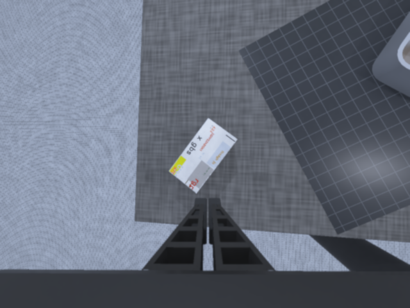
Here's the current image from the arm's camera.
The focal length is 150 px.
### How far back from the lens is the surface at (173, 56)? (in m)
0.286 meters

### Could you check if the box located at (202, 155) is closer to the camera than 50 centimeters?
yes

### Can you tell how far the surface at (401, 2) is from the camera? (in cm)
24.5 centimeters

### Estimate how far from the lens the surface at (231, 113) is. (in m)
0.270 meters

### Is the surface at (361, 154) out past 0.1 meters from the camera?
yes

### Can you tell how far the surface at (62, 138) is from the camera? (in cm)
134.7 centimeters

